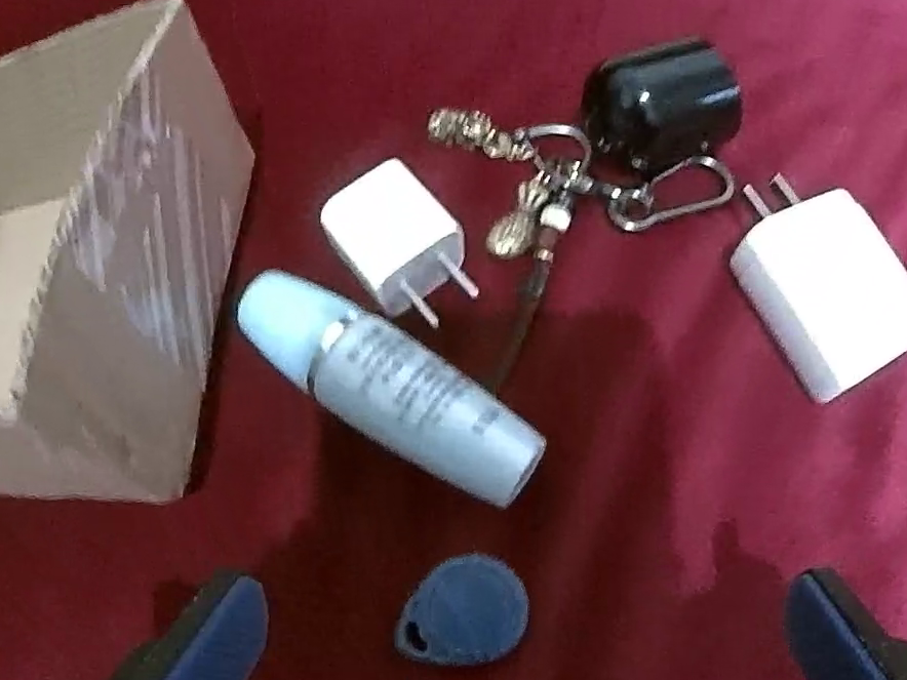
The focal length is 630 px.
Question: Would sliding the large white charger located at (x=833, y=300) leftward in the image start closing the horizontal gap to the small white charger located at (x=394, y=233)?
a: yes
b: no
Answer: a

Question: Which way, right or left in the camera's view, would the large white charger located at (x=833, y=300) move if kicked on the side turned away from the small white charger located at (x=394, y=233)?
a: right
b: left
Answer: b

Question: If objects were handed over in order from the top of the image to the bottom, which of the blue key fob or the small white charger located at (x=394, y=233) would be handed over last?
a: the blue key fob
b: the small white charger
Answer: a

Question: Which of the small white charger located at (x=394, y=233) or the blue key fob survives longer if the picture is cropped upward from its bottom?
a: the blue key fob
b: the small white charger
Answer: b

